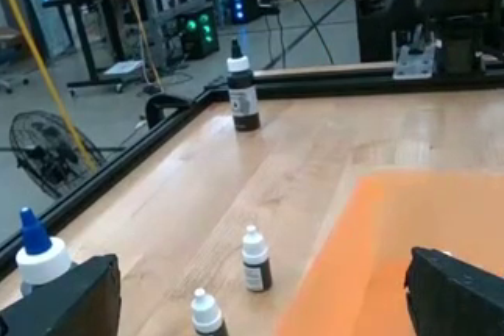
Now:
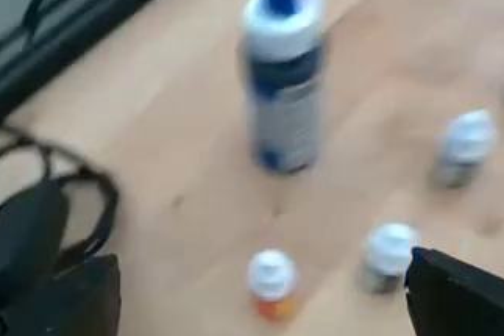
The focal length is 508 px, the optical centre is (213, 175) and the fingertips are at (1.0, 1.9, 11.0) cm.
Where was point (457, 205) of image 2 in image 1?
out of view
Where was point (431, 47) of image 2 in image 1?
[188, 279]
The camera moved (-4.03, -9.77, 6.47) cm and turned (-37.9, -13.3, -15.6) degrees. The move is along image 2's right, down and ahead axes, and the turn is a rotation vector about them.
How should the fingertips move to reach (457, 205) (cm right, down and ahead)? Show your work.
In image 1: out of view, so can't triangulate
Estimated depth ≈ 24.2 cm
Right of the camera ≈ 11.8 cm
Down from the camera ≈ 1.4 cm
From the fingertips = (right, down, depth) - fingertips = (11.8, 1.4, 24.2) - (1.0, 1.9, 11.0) = (10.8, -0.5, 13.2) cm
Between the fingers? no
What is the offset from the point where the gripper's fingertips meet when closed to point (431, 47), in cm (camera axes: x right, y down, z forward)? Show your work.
In image 1: (188, 279)
Lens distortion: small
With the camera's turn undone = (188, 279) rotated by (37.9, 13.3, 15.6) degrees = (334, -68)
Parallax in y = -68 - 47 = -115 px
Pixels from centre = -68 - 175 = -243 px
Depth = (focal length · move down - pixels from centre · move ahead) / parallax = (508 · (-9.77) - (-243) · 6.47) / (-115) = (-4963.16 - (-1572.21)) / (-115) = -3390.95 / (-115) = 29.5 cm
Right of the camera ≈ 12.8 cm
Down from the camera ≈ -7.5 cm
From the fingertips = (right, down, depth) - fingertips = (12.8, -7.5, 29.5) - (1.0, 1.9, 11.0) = (11.8, -9.4, 18.5) cm
Between the fingers? no
